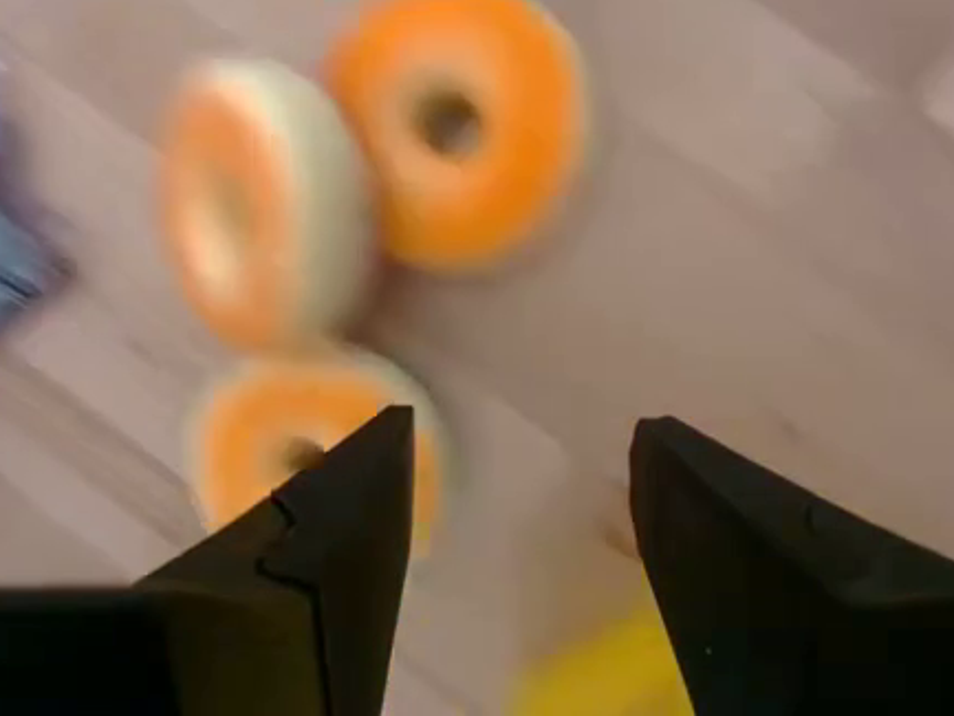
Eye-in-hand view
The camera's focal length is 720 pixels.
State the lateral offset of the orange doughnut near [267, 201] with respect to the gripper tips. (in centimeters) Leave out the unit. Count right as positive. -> -6.0
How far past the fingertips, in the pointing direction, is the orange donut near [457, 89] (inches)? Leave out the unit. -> 4.5
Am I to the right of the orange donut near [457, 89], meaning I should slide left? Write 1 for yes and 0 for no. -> 1
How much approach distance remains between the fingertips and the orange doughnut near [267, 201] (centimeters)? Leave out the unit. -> 8.3
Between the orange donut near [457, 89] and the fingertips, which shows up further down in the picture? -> the fingertips
